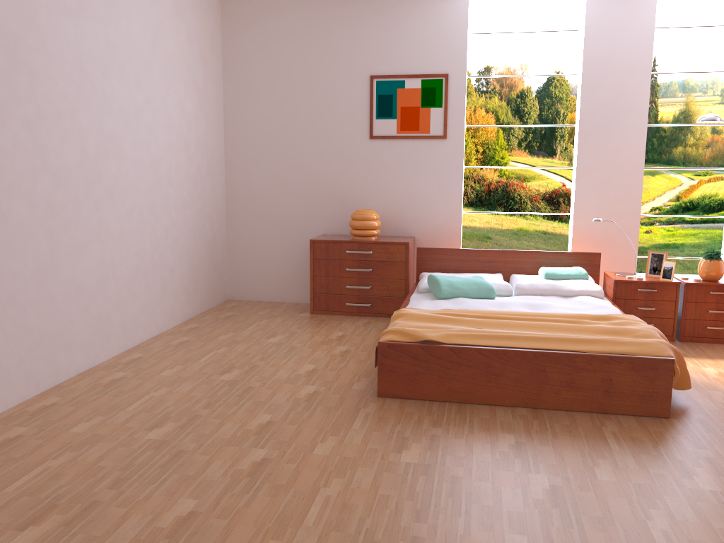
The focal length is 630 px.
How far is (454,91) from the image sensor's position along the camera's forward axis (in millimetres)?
5103

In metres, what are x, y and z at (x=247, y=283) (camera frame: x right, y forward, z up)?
(-1.04, 5.69, -0.11)

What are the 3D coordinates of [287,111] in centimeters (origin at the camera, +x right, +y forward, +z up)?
(-64, 538, 137)

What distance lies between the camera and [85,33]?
3.56 metres

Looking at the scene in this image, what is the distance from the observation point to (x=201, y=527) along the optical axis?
2.06 m

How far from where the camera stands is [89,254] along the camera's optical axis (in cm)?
367

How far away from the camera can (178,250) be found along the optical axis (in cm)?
476

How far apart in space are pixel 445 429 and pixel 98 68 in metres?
2.84

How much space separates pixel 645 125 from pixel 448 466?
11.7ft

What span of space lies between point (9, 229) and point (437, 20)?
11.7ft

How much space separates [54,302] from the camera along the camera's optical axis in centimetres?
338

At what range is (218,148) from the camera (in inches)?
213

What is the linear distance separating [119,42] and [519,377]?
3.10 meters

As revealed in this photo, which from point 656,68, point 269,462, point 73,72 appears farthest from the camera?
point 656,68

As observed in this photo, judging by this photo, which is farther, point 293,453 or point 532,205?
point 532,205

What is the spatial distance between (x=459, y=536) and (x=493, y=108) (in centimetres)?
582

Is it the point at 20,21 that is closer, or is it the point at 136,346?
the point at 20,21

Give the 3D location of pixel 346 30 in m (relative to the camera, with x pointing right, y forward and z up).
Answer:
(-0.13, 5.19, 1.99)

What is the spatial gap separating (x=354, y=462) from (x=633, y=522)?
103 cm

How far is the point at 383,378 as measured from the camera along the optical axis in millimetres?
3250

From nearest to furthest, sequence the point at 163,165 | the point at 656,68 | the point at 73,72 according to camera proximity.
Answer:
the point at 73,72 < the point at 163,165 < the point at 656,68

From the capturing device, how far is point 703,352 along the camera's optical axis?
13.6 ft

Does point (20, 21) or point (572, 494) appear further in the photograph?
point (20, 21)
